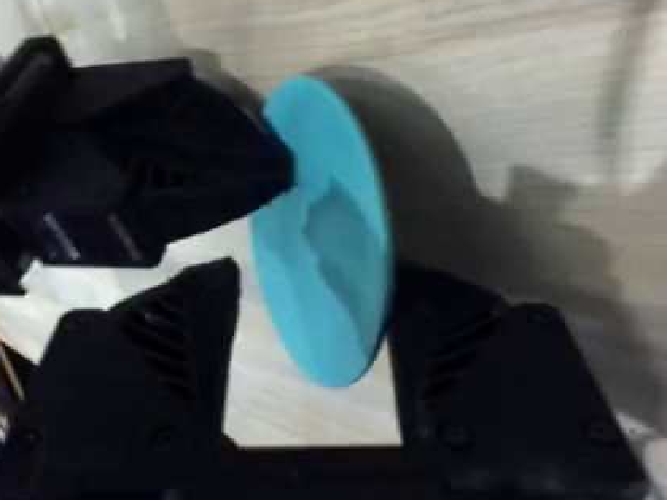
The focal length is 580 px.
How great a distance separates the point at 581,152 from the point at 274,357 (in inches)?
8.28

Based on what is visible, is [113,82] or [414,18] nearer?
[414,18]

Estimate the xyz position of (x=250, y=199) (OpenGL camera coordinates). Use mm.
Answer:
(-32, 19, -221)

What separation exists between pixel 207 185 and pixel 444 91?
9.1cm

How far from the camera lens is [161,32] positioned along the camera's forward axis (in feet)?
0.890

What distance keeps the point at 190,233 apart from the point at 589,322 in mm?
141

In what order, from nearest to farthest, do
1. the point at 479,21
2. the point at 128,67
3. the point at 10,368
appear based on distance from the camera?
the point at 479,21, the point at 128,67, the point at 10,368

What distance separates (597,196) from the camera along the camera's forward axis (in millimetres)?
167

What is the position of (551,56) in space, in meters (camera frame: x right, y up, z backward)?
(0.059, 0.052, -0.159)

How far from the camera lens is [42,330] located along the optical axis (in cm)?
66.7

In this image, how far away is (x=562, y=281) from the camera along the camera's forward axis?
18.6 cm

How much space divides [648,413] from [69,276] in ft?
1.543

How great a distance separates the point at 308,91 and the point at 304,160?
25mm

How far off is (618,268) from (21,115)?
0.707ft

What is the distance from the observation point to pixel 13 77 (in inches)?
9.30

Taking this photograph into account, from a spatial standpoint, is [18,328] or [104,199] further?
[18,328]

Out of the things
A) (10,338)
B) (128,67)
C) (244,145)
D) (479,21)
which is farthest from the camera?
(10,338)

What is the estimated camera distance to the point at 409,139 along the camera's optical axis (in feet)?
0.660

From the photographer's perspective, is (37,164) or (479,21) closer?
(479,21)

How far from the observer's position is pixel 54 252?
223 millimetres

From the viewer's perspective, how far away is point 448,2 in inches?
6.77

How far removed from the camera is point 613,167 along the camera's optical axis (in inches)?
6.33

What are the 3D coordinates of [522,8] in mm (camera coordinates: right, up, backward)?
(51, 65, -158)
